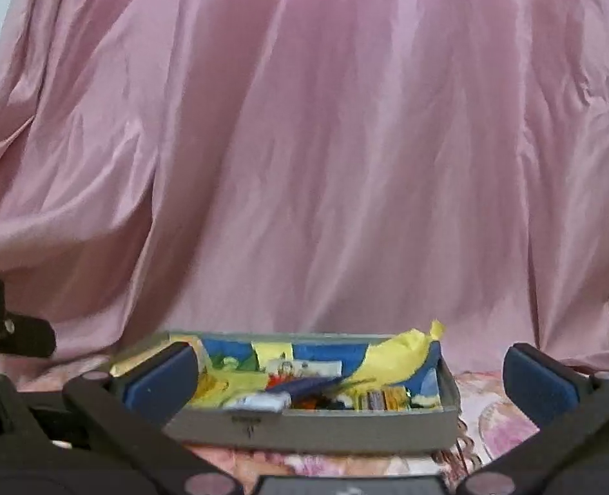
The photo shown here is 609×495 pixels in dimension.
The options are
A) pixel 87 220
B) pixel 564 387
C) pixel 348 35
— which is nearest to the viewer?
pixel 564 387

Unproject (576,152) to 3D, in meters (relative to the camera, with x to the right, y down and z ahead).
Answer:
(0.398, -0.139, 0.611)

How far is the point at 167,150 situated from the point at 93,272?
0.176 meters

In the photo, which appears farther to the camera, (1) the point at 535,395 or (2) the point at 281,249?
(2) the point at 281,249

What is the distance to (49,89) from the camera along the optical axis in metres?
0.587

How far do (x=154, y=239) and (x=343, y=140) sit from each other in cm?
27.8

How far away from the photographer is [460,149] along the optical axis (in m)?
0.634

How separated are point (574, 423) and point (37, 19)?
2.479ft

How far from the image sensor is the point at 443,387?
42.0 cm

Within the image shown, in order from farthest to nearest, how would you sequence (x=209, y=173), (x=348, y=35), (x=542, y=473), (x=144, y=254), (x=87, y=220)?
(x=209, y=173) → (x=348, y=35) → (x=144, y=254) → (x=87, y=220) → (x=542, y=473)

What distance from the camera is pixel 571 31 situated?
60.6 centimetres

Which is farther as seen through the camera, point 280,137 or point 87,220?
point 280,137

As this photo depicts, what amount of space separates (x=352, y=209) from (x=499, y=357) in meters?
0.317

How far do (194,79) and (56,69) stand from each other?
222 mm

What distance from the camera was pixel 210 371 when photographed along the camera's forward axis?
566 mm

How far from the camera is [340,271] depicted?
636mm

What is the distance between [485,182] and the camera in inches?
26.18

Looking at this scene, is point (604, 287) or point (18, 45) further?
point (604, 287)

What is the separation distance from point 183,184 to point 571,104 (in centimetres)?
57.4

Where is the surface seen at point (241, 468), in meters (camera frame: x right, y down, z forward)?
(-0.055, 0.183, 0.364)

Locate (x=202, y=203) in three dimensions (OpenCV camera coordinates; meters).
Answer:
(-0.149, -0.063, 0.687)

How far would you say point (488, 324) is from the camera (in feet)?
2.259

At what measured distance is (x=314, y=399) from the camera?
408 millimetres
